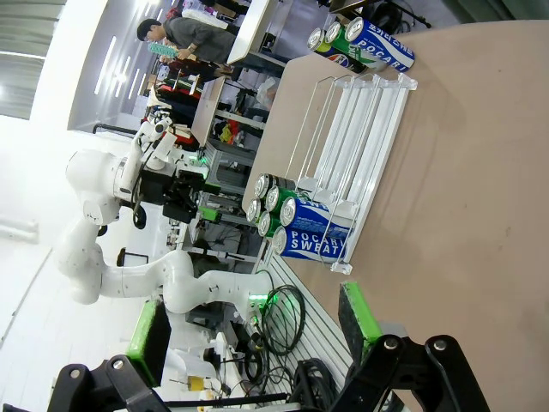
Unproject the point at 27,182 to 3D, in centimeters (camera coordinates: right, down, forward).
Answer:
(-353.2, -43.6, 341.8)

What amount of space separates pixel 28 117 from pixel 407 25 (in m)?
4.913

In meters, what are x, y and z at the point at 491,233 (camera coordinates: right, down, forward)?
(0.276, 0.026, 0.331)

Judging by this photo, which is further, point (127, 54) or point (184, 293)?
point (127, 54)

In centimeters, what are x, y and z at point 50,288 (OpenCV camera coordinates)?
(-259.2, 87.3, 285.5)

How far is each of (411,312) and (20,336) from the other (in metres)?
3.230

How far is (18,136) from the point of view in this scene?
10.838 ft

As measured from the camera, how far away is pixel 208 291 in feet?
3.327

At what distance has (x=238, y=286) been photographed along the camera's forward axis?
107.7 cm

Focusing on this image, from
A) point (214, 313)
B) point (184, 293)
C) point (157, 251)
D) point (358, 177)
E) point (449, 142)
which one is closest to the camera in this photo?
point (449, 142)

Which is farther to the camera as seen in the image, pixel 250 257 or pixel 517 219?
pixel 250 257

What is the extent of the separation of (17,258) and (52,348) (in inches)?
65.17

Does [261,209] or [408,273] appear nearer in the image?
[408,273]

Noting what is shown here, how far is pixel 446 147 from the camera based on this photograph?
1.371 ft

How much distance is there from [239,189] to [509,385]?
2683 mm

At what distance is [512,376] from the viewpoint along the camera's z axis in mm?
251

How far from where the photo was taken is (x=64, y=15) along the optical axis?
328.2 centimetres

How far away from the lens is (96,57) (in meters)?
3.848

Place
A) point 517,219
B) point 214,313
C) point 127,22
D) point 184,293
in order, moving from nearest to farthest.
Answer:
point 517,219 → point 184,293 → point 214,313 → point 127,22

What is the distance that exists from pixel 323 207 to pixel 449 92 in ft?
0.972

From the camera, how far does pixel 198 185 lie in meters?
0.641

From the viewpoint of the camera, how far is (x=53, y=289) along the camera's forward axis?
2.865 metres

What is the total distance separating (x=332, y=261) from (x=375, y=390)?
503mm
